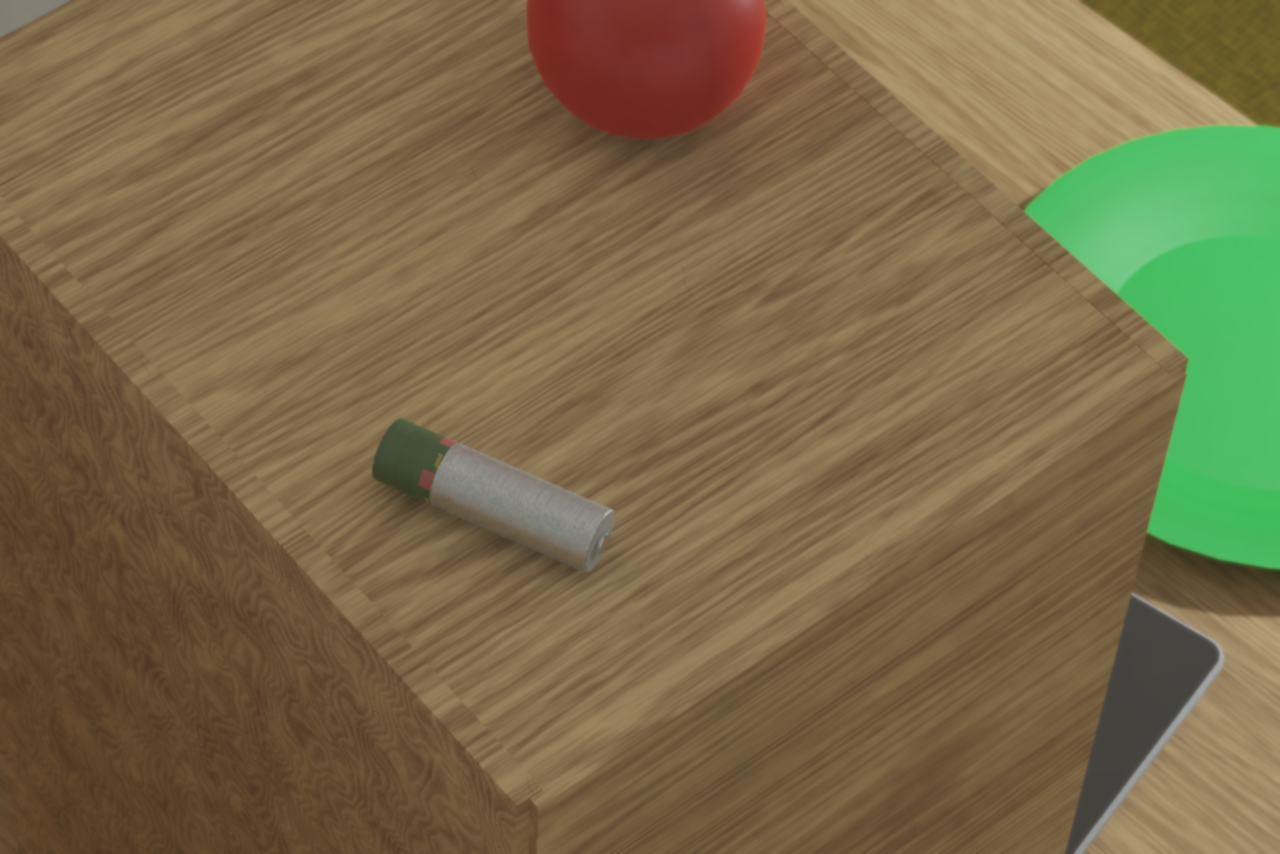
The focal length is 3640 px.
Camera distance of the spot at x=1097, y=808?
1.50 metres
Find the distance between the battery located at x=493, y=495 and the camera.
0.97 metres
If you measured from the camera, how much farther would the spot at x=1183, y=197 be than the spot at x=1020, y=239?
0.65 metres
The spot at x=1259, y=118 is it farther from camera than the spot at x=1174, y=653? (yes/no)
yes
please estimate depth for the spot at x=1273, y=121
2.64 metres
